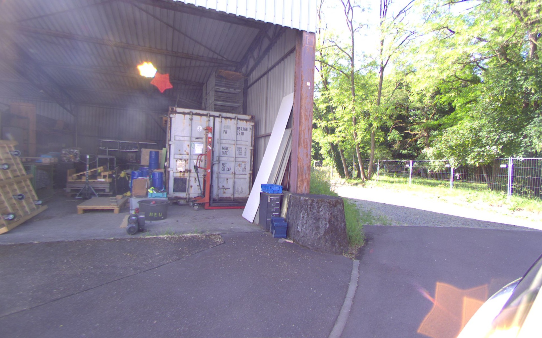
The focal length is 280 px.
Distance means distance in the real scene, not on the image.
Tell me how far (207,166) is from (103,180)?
11.8ft

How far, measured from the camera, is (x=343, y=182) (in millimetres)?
25142

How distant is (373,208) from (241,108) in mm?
5731

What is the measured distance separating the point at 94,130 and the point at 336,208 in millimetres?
15660

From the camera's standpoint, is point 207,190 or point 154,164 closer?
point 207,190

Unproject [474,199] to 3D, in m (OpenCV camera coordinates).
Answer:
(9.32, 1.46, 12.64)

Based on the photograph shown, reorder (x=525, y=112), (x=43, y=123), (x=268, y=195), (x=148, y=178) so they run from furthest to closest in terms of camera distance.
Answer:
1. (x=43, y=123)
2. (x=525, y=112)
3. (x=148, y=178)
4. (x=268, y=195)

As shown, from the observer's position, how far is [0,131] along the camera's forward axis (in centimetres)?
895

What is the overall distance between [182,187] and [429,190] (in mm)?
14164

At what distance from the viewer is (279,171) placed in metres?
5.93

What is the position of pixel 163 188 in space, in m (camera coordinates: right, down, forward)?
(-2.71, 0.55, 7.28)

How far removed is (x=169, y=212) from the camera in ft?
21.5

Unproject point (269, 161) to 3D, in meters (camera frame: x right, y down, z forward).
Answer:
(0.05, -0.09, 6.37)

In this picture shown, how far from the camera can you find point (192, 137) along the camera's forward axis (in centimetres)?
778

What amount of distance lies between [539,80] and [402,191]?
8.41 m

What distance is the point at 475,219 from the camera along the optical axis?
26.5 feet

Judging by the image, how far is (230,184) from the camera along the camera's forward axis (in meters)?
8.20

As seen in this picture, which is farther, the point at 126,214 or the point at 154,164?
the point at 154,164

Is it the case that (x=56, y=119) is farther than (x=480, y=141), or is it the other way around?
(x=56, y=119)

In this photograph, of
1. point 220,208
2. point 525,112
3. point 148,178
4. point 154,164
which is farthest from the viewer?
point 525,112

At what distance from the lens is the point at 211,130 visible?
7.88 meters

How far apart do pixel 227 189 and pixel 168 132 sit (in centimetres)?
224

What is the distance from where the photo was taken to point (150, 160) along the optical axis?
853cm
